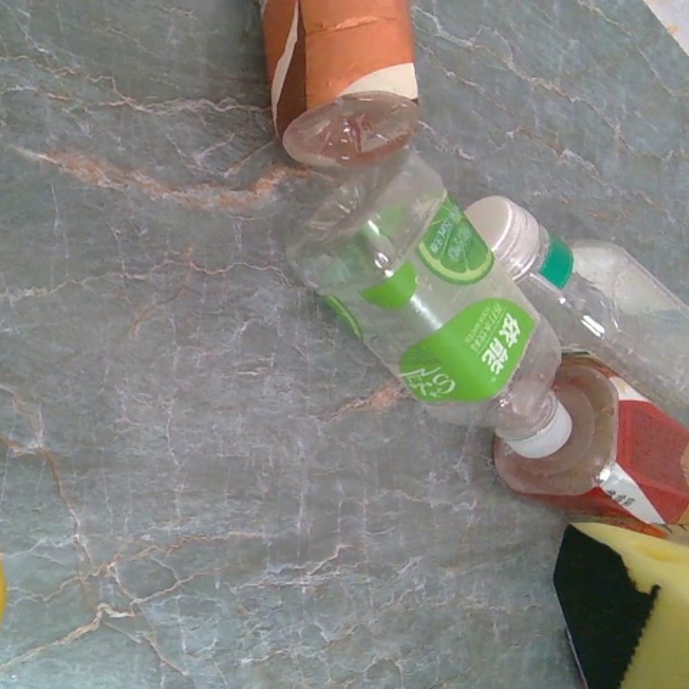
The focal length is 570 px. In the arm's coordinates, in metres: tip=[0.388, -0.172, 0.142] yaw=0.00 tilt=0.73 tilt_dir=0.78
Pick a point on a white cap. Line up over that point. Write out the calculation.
White cap: pixel (507, 236)
Going straight down, the gripper lands at: (90, 456)
Offset right in the picture: about 0.171 m
Offset up in the picture: about 0.088 m
Picture right, in the arm's axes = (cos(yaw), sin(yaw)) = (cos(0.00), sin(0.00)) = (1.000, 0.000)
Picture up, in the arm's axes = (-sin(yaw), cos(yaw)) = (0.000, 1.000)
Move = offset right * picture right + offset up * picture up = 0.171 * (1.000, 0.000) + 0.088 * (0.000, 1.000) = (0.171, 0.088) m
Goal = tip + move = (0.388, -0.172) + (0.171, 0.088) = (0.559, -0.084) m
Length of the move = sqrt(0.171^2 + 0.088^2) = 0.192 m
Lined up before moving (within 0.02 m)? 0.192 >= 0.02, so no
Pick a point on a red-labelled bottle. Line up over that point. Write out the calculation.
Red-labelled bottle: pixel (622, 452)
Going straight down, the gripper lands at: (90, 456)
Offset right in the picture: about 0.219 m
Offset up in the picture: about -0.010 m
Picture right, in the arm's axes = (cos(yaw), sin(yaw)) = (cos(0.00), sin(0.00)) = (1.000, 0.000)
Picture up, in the arm's axes = (-sin(yaw), cos(yaw)) = (0.000, 1.000)
Move = offset right * picture right + offset up * picture up = 0.219 * (1.000, 0.000) + (-0.010) * (0.000, 1.000) = (0.219, -0.010) m
Goal = tip + move = (0.388, -0.172) + (0.219, -0.010) = (0.607, -0.182) m
Length of the move = sqrt(0.219^2 + (-0.010)^2) = 0.219 m
Lined up before moving (within 0.02 m)? 0.219 >= 0.02, so no
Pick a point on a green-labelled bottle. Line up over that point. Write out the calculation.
Green-labelled bottle: pixel (435, 302)
Going straight down, the gripper lands at: (90, 456)
Offset right in the picture: about 0.115 m
Offset up in the picture: about 0.055 m
Picture right, in the arm's axes = (cos(yaw), sin(yaw)) = (cos(0.00), sin(0.00)) = (1.000, 0.000)
Picture up, in the arm's axes = (-sin(yaw), cos(yaw)) = (0.000, 1.000)
Move = offset right * picture right + offset up * picture up = 0.115 * (1.000, 0.000) + 0.055 * (0.000, 1.000) = (0.115, 0.055) m
Goal = tip + move = (0.388, -0.172) + (0.115, 0.055) = (0.503, -0.117) m
Length of the move = sqrt(0.115^2 + 0.055^2) = 0.127 m
Lined up before moving (within 0.02 m)? 0.127 >= 0.02, so no
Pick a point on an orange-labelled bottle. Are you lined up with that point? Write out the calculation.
Orange-labelled bottle: pixel (342, 65)
Going straight down, the gripper lands at: (90, 456)
Offset right in the picture: about 0.072 m
Offset up in the picture: about 0.135 m
Picture right, in the arm's axes = (cos(yaw), sin(yaw)) = (cos(0.00), sin(0.00)) = (1.000, 0.000)
Picture up, in the arm's axes = (-sin(yaw), cos(yaw)) = (0.000, 1.000)
Move = offset right * picture right + offset up * picture up = 0.072 * (1.000, 0.000) + 0.135 * (0.000, 1.000) = (0.072, 0.135) m
Goal = tip + move = (0.388, -0.172) + (0.072, 0.135) = (0.460, -0.037) m
Length of the move = sqrt(0.072^2 + 0.135^2) = 0.153 m
Lined up (within 0.02 m)? 0.153 >= 0.02, so no
